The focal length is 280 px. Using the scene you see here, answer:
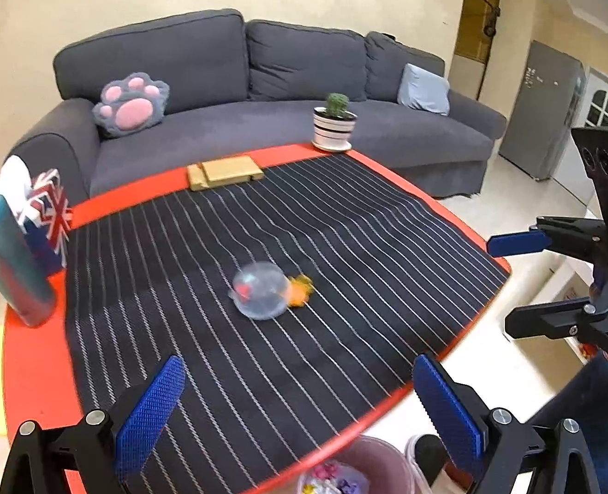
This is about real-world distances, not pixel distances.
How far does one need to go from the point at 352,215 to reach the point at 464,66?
3.651m

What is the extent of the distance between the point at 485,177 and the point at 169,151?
2314 mm

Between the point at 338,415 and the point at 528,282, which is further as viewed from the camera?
the point at 528,282

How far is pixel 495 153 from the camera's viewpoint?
271.2 centimetres

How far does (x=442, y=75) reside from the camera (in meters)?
1.514

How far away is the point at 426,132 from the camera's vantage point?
1098mm

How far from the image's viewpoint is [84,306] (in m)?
0.249

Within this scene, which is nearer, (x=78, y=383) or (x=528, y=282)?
(x=78, y=383)

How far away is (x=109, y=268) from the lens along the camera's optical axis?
299mm

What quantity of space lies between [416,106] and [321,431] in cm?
167.9

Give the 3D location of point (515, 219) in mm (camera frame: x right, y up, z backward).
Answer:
(1443, 235, -1546)

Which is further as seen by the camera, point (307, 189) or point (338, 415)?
point (307, 189)

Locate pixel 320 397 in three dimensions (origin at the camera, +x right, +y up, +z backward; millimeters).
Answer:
(15, -127, -217)

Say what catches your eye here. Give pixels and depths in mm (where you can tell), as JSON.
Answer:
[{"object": "teal bottle", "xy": [7, 262]}, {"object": "striped cloth", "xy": [342, 253], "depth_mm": 360}, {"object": "orange-yellow scrap", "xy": [301, 291], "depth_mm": 292}, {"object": "potted cactus", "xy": [335, 122], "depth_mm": 557}, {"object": "grey sofa", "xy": [249, 82], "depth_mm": 1095}, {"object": "Union Jack tissue box", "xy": [49, 218]}]

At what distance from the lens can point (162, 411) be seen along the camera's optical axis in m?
0.079

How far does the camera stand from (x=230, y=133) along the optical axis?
76.4 centimetres

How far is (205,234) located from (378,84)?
142.5cm

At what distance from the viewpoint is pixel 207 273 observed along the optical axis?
30.6 cm
